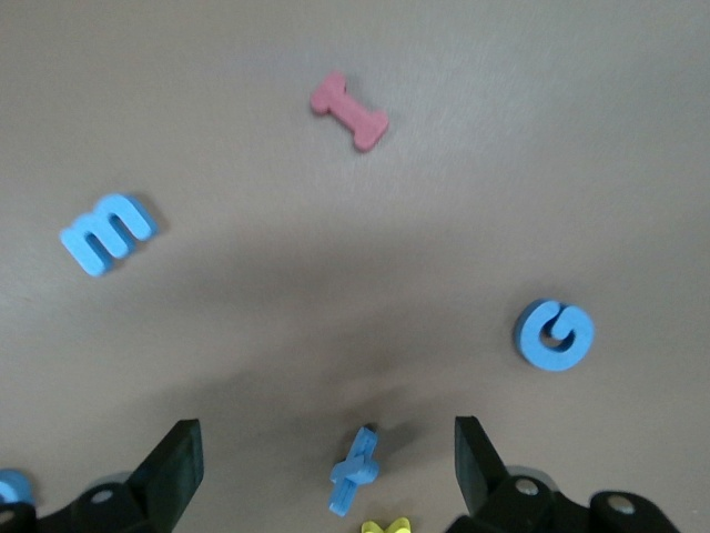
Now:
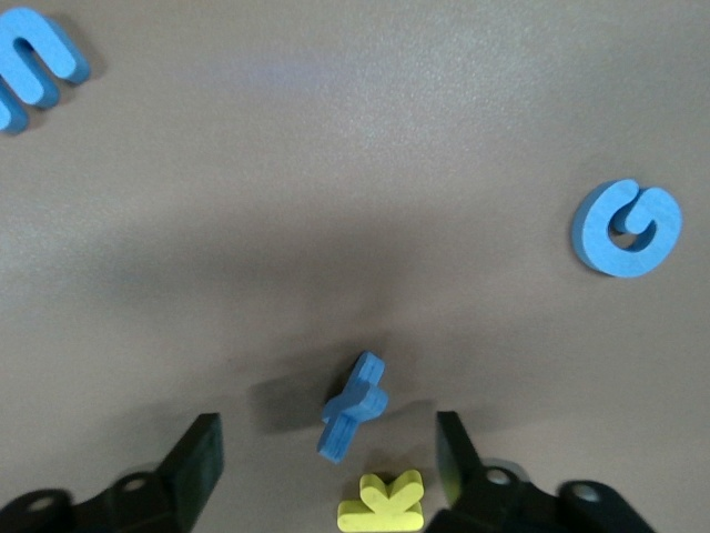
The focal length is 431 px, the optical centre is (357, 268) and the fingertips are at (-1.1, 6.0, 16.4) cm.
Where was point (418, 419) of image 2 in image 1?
[405, 478]
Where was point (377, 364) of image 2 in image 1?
[371, 439]
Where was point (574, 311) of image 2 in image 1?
[520, 393]
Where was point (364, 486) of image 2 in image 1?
[365, 531]
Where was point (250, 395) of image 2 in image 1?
[275, 461]
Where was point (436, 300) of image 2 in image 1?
[418, 382]
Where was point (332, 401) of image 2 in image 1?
[338, 466]
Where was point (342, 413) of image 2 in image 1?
[345, 478]
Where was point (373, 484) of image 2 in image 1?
[371, 529]
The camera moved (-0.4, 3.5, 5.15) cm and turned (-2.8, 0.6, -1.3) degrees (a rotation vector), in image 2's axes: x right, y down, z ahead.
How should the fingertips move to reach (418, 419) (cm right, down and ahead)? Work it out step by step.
Same point in image 1: (405, 478)
Lens distortion: small
With the camera's turn undone = (405, 478) rotated by (2.8, -0.6, 1.3) degrees = (395, 453)
Disparity in y = 453 − 419 = 34 px
Pixels from centre = 453 − 268 = 185 px
Depth = (focal length × move down − pixels from centre × move ahead) / disparity = (431 × 3.5 − 185 × 5.15) / 34 = (1508.5 − 952.75) / 34 = 555.75 / 34 = 16.3 cm
Right of the camera = (x − centre x) × depth / focal length = (418 − 357) × 16.3 / 431 = 2.3 cm
Down from the camera = (y − centre y) × depth / focal length = (419 − 268) × 16.3 / 431 = 5.7 cm
From the fingertips = (right, down, depth) − fingertips = (2.3, 5.7, 16.3) − (-1.1, 6.0, 16.4) = (3.4, -0.3, -0.1) cm
Would the fingertips close on that exact spot? maybe
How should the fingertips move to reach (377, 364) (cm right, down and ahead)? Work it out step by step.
Same point in image 1: (371, 439)
Lens distortion: small
With the camera's turn undone = (371, 439) rotated by (2.8, -0.6, 1.3) degrees = (363, 415)
Disparity in y = 415 − 364 = 51 px
Pixels from centre = 415 − 268 = 147 px
Depth = (focal length × move down − pixels from centre × move ahead) / disparity = (431 × 3.5 − 147 × 5.15) / 51 = (1508.5 − 757.05) / 51 = 751.45 / 51 = 14.7 cm
Right of the camera = (x − centre x) × depth / focal length = (377 − 357) × 14.7 / 431 = 0.7 cm
Down from the camera = (y − centre y) × depth / focal length = (364 − 268) × 14.7 / 431 = 3.3 cm
From the fingertips = (right, down, depth) − fingertips = (0.7, 3.3, 14.7) − (-1.1, 6.0, 16.4) = (1.8, -2.7, -1.7) cm
Would the fingertips close on that exact spot? no
